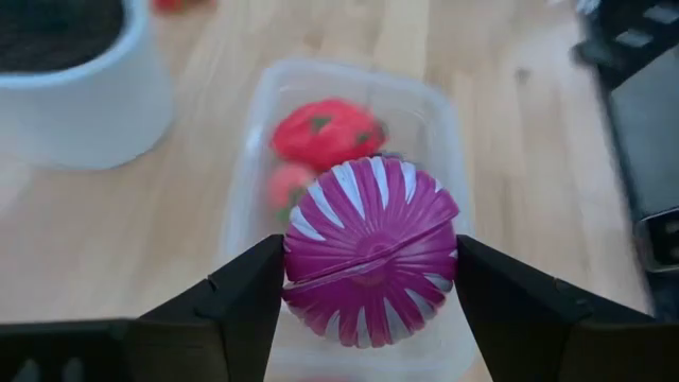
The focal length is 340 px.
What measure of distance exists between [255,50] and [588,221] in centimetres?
30.2

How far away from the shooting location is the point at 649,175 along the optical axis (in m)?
0.307

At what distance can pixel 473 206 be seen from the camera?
25.5 cm

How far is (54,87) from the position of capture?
15.4 centimetres

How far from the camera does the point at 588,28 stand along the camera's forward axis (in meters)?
0.403

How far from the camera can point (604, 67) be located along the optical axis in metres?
0.370

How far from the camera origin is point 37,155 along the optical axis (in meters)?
0.198

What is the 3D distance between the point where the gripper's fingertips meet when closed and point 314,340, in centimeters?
10.9

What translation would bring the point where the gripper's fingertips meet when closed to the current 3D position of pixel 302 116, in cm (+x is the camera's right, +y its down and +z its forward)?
(-3.4, -6.5, 9.5)

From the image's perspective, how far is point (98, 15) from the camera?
0.573 feet

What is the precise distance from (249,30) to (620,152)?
351 mm

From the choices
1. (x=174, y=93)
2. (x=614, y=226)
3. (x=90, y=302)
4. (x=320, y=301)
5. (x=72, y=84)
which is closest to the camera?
(x=320, y=301)

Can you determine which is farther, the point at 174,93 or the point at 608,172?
the point at 608,172

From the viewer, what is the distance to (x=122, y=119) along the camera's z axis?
0.624ft

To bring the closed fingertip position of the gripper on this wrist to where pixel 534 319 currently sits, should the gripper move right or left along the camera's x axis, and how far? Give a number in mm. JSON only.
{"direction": "right", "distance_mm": 29}

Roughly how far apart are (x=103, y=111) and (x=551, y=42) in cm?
42.2

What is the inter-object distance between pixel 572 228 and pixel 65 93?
33.4 centimetres

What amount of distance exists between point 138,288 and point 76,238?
0.152ft

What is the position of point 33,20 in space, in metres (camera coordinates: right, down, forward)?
(-0.148, -0.083, 0.163)

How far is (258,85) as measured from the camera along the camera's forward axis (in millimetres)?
266

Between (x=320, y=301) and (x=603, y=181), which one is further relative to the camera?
(x=603, y=181)

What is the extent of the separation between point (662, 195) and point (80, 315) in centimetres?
43.6

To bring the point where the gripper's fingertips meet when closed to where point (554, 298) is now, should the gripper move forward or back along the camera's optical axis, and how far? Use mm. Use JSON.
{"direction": "back", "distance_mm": 44}

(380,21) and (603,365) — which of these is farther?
(380,21)

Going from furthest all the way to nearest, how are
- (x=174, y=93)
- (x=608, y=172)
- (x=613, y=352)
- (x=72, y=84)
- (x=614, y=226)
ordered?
(x=608, y=172) > (x=614, y=226) > (x=174, y=93) > (x=72, y=84) > (x=613, y=352)

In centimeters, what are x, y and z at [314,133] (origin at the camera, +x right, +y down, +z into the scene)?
(-1.6, -3.6, 20.4)

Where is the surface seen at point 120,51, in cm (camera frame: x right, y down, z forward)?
(-10.8, -6.9, 16.6)
